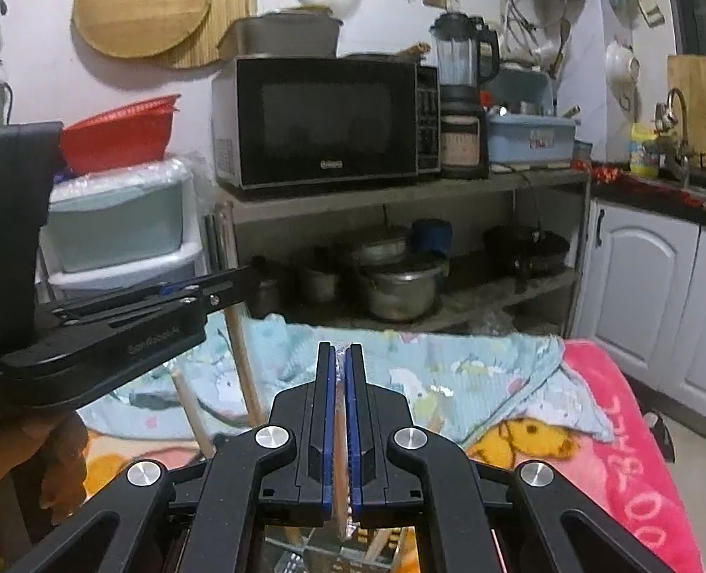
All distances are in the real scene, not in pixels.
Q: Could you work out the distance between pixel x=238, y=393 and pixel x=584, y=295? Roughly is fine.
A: 129 cm
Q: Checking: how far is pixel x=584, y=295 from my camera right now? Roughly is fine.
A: 133 cm
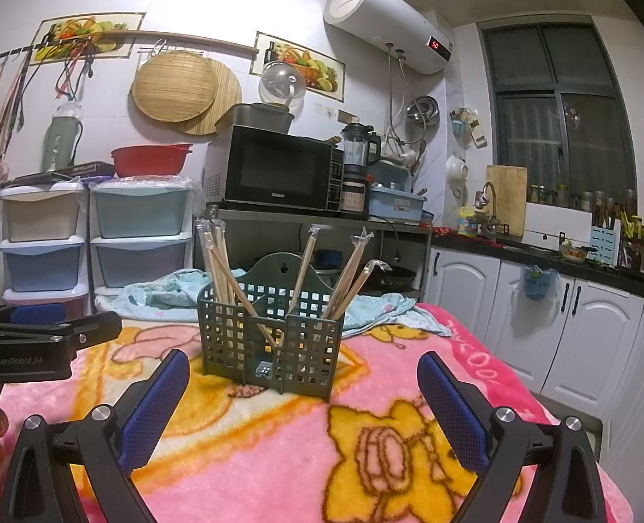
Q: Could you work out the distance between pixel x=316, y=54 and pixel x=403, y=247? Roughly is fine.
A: 126 cm
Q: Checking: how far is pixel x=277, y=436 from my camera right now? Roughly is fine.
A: 24 cm
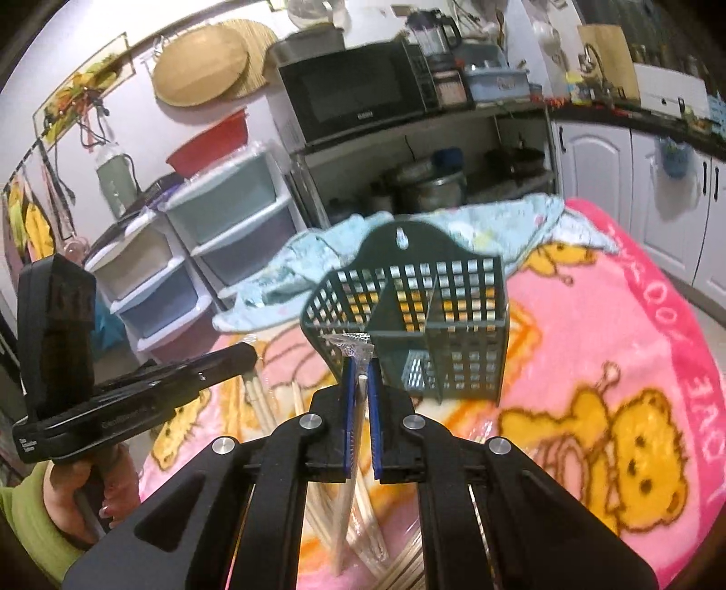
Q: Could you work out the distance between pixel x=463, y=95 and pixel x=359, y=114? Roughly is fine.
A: 41 cm
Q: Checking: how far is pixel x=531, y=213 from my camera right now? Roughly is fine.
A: 47 cm
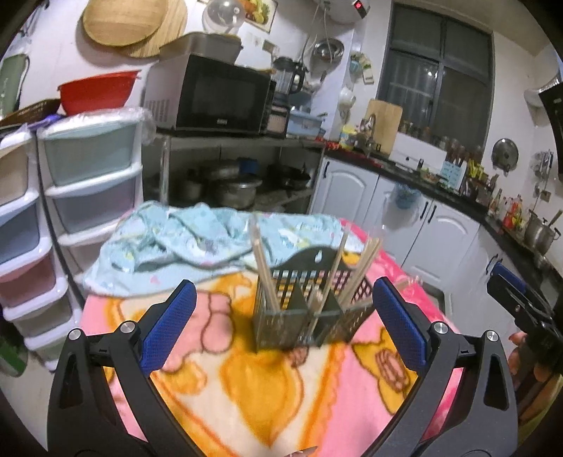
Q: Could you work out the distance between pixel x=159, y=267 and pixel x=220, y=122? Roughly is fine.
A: 54 cm
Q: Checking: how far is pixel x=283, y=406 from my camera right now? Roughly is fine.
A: 22 cm
